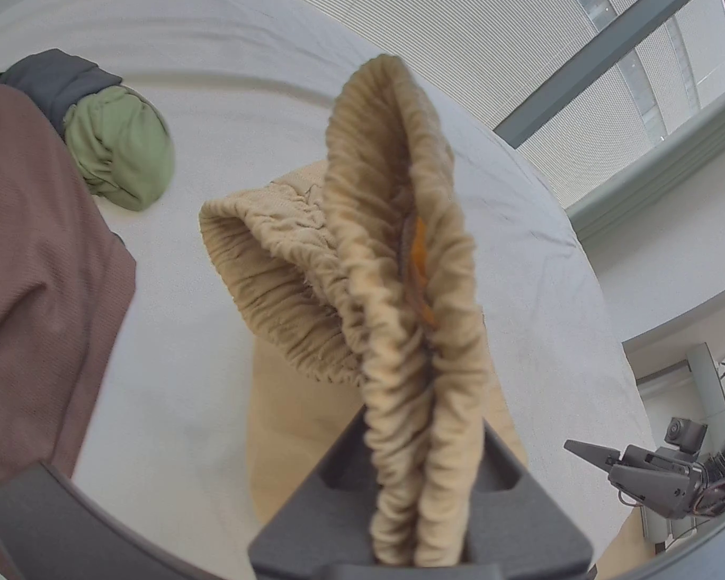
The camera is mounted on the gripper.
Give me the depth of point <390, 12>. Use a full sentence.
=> Point <390, 12> appears at a camera distance of 70.7 cm.
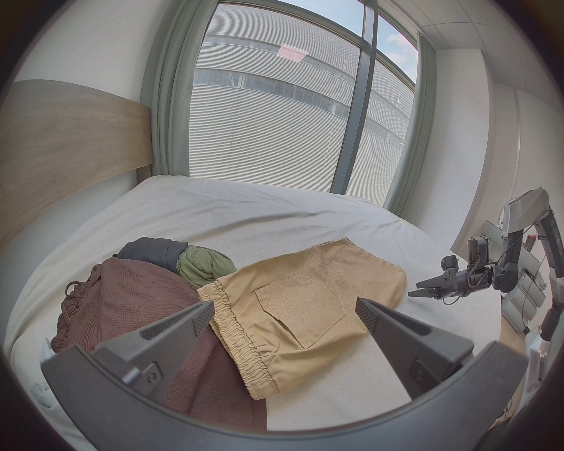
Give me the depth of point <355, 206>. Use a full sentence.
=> Point <355, 206> appears at a camera distance of 105.0 cm.
